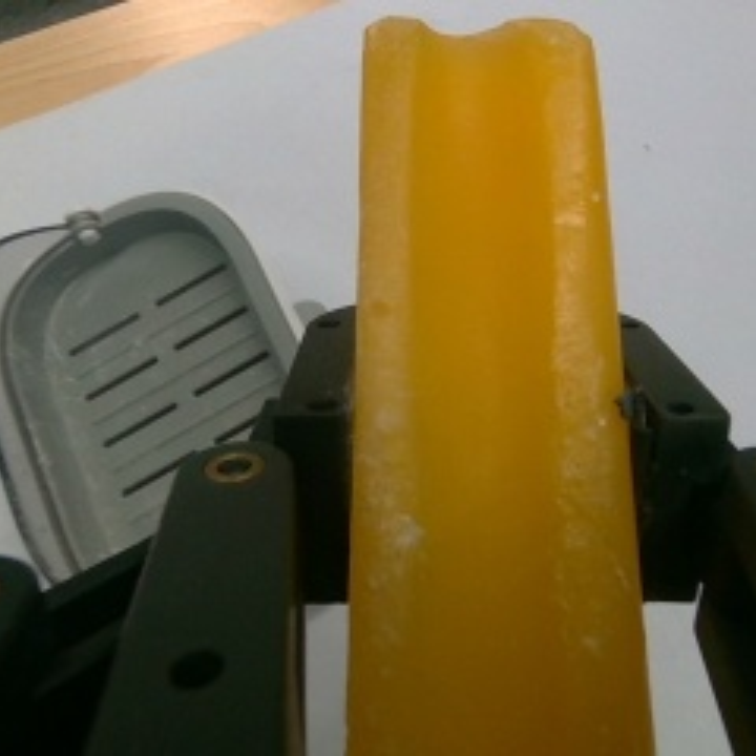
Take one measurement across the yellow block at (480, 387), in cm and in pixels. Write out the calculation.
Physical span ≈ 3.1 cm
Edges: (357, 387), (622, 387)
Apparent span = 622 - 357 = 265 px
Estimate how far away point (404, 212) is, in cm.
8.6
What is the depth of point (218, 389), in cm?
20.2
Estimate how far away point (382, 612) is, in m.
0.072
